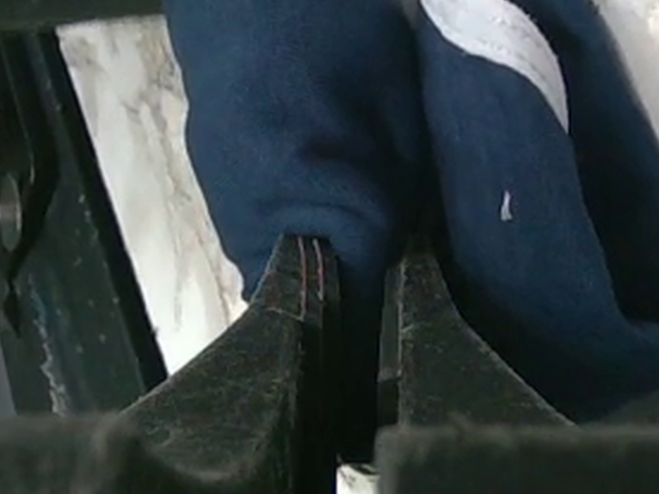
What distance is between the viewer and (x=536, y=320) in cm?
11.8

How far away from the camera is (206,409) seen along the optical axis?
8.2 centimetres

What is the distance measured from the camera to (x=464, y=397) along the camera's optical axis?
0.083m

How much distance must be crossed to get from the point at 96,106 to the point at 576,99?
220mm

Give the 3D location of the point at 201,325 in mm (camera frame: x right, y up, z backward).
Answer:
(-33, -20, -250)

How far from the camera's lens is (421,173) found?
13.7cm

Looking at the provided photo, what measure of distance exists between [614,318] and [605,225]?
0.015m

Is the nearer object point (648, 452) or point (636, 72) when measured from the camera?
point (648, 452)

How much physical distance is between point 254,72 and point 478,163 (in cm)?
3.6

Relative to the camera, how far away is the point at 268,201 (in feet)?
0.448

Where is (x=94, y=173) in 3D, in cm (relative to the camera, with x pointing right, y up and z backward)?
(-8.3, 2.7, -34.1)

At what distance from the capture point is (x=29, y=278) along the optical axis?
1.270ft

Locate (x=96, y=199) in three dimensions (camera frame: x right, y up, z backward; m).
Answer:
(-0.081, 0.017, -0.335)

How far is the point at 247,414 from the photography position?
0.267 feet

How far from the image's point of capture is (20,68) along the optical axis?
38.0 cm

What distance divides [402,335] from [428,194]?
4.1 cm

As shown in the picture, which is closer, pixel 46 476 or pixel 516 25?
pixel 46 476

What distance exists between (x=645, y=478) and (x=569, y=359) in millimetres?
90

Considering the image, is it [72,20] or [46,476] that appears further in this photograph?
[72,20]

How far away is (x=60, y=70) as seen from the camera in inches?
14.25

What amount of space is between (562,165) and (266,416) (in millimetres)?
57

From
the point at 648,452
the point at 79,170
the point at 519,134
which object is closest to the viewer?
the point at 648,452

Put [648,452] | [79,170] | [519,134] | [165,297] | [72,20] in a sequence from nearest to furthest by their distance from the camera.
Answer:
1. [648,452]
2. [519,134]
3. [72,20]
4. [165,297]
5. [79,170]
